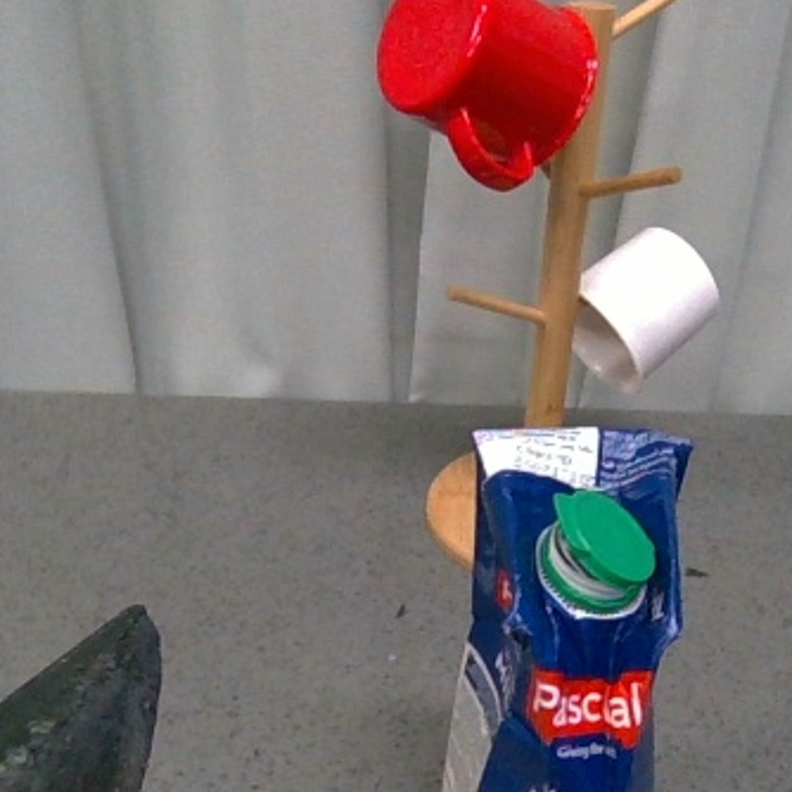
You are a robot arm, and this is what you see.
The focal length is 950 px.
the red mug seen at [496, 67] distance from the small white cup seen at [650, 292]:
16.7 cm
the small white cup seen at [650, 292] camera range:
50.6 cm
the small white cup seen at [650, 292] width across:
8.8 cm
